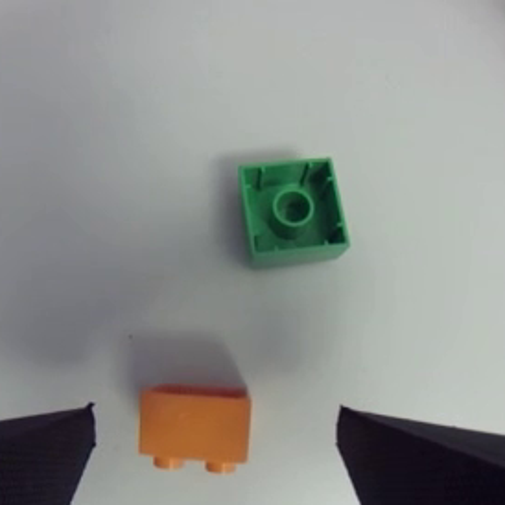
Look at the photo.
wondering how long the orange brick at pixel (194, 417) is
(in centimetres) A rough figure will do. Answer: 3
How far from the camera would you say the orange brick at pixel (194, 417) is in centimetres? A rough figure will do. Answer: 12
